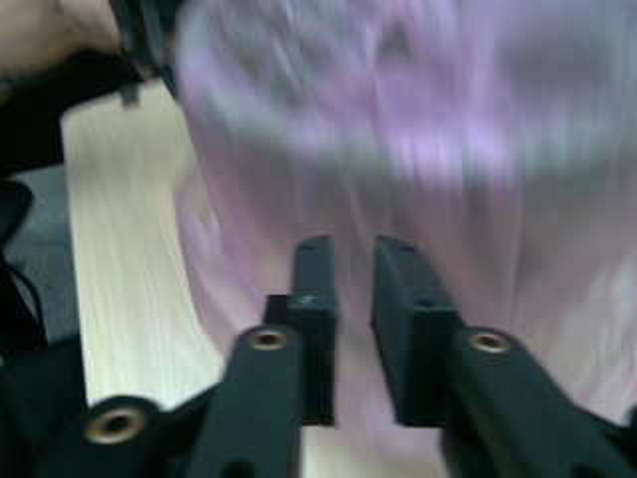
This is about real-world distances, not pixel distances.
How far apart, point to point, are the spot at (484, 337) and the spot at (2, 245)?

around 47.7 cm

what depth is the spot at (108, 192) at

around 42.3 cm

What depth would a depth sensor at the camera report for the spot at (78, 156)?

around 46.6 cm

Determine the distance from the spot at (44, 311) to the spot at (426, 311).

around 136.8 cm

